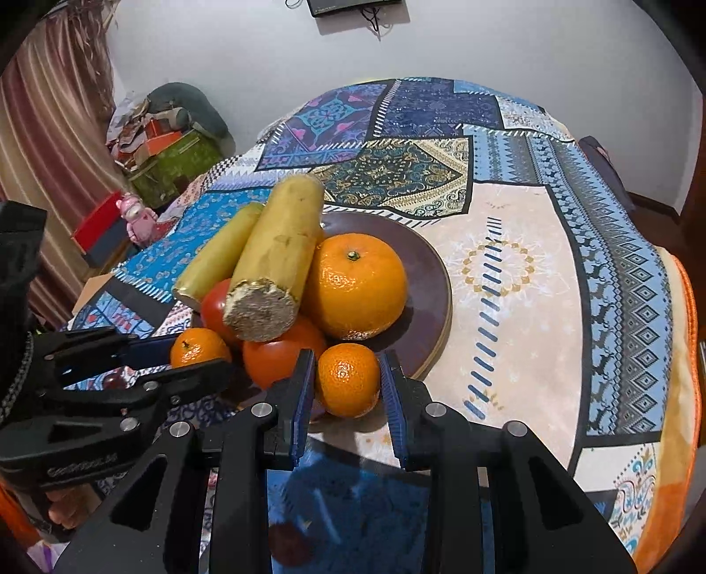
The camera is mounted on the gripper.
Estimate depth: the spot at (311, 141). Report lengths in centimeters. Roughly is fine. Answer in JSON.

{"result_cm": 43}

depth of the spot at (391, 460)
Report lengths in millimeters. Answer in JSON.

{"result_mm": 124}

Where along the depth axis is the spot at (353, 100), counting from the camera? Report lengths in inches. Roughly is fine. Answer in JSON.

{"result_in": 17}

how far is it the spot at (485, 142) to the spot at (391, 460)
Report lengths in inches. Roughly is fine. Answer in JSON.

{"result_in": 15}

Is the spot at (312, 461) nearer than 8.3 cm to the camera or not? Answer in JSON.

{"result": false}

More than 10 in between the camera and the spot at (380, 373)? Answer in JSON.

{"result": false}

